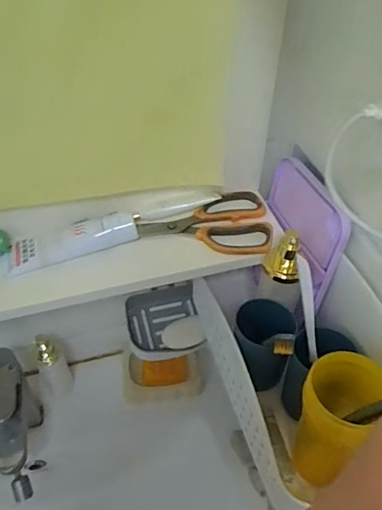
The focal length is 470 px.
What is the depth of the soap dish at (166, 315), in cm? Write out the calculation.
Opposite edges: (127, 329), (197, 313)
Actual size ≈ 10.5 cm
Size in the image = √((197 - 127)² + (329 - 313)²) = 72 px
Distance from the camera = focal length · actual size / size in the image = 470 · 10.5 / 72 = 68.5 cm
